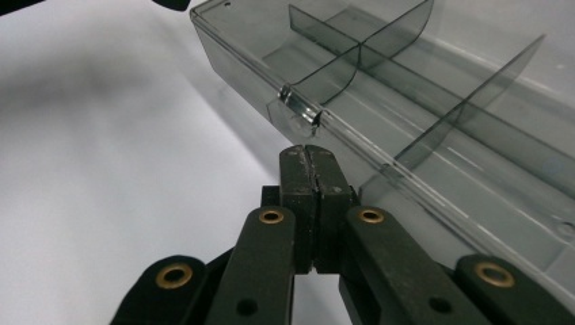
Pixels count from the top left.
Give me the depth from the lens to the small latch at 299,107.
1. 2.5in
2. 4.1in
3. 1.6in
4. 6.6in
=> 2.
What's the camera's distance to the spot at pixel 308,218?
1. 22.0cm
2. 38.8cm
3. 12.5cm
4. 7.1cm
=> 4.
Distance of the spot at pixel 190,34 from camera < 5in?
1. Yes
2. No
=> 2.
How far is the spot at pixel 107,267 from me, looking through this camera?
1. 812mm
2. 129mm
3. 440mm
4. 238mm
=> 2.
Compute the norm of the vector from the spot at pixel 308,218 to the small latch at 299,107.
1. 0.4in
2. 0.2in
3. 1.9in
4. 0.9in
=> 3.
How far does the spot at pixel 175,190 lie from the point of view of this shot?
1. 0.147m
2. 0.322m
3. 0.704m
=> 1.
